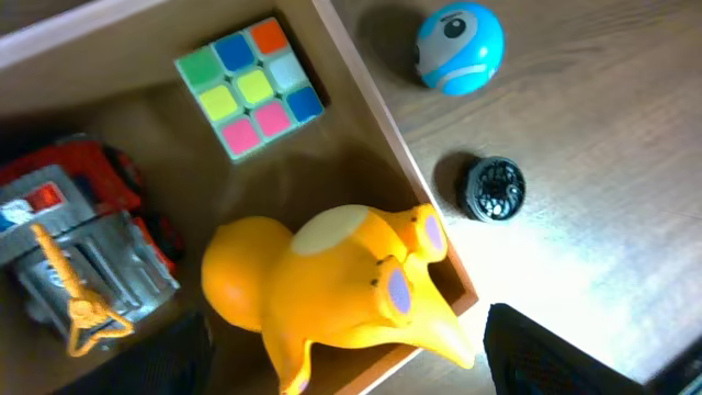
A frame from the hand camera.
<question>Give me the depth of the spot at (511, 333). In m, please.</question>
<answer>About 0.081 meters.</answer>
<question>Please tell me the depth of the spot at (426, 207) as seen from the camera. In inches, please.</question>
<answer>That's 6.1 inches.</answer>
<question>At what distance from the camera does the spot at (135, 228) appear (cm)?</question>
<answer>18.0 centimeters or so.</answer>
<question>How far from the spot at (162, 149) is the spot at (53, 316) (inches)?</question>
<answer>Approximately 4.3 inches.</answer>
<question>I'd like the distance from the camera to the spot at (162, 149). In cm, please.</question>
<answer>Approximately 22.4 centimeters.</answer>
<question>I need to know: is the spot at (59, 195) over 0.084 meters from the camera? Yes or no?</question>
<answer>yes</answer>
